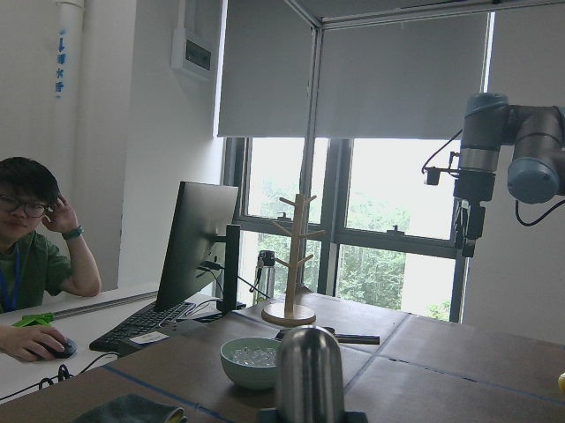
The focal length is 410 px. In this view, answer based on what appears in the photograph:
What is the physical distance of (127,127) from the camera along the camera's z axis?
2.268 meters

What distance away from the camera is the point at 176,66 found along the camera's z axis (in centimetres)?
254.0

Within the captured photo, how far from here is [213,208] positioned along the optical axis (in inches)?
46.71

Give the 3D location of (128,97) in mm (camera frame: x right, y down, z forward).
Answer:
(-851, -643, 2260)

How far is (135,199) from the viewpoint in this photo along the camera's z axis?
2372mm

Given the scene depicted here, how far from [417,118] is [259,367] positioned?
81.90 inches

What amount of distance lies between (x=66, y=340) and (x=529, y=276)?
6.793ft

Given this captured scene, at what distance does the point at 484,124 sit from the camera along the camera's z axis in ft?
2.644

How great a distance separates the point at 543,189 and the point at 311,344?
663 millimetres

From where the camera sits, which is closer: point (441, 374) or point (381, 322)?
point (441, 374)

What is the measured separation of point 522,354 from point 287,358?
3.431 ft

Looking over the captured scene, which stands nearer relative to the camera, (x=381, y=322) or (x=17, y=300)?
(x=381, y=322)

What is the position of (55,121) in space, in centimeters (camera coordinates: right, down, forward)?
(-130.2, -53.1, 234.2)

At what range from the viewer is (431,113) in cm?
236.7

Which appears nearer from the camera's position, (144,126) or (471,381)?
(471,381)

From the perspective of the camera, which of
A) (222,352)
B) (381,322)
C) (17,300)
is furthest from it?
(17,300)

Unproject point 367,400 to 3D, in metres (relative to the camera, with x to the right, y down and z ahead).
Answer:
(0.145, 0.320, 0.702)

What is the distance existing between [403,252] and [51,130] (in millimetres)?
2275

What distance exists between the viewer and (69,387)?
2.170 ft

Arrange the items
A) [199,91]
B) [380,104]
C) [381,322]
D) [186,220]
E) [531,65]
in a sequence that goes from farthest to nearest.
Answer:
[199,91]
[380,104]
[531,65]
[381,322]
[186,220]

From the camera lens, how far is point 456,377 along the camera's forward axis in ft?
2.699

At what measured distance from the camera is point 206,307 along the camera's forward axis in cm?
145.2

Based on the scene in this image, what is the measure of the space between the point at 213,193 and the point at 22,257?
724mm
